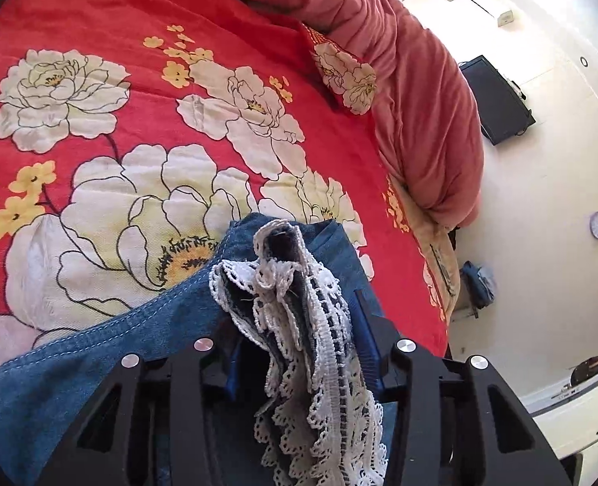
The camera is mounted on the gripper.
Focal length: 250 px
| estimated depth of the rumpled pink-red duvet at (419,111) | 479 mm |
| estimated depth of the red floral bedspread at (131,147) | 119 mm |
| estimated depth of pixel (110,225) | 96 mm |
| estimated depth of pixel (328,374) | 82 mm |
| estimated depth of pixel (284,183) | 218 mm |
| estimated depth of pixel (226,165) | 173 mm |
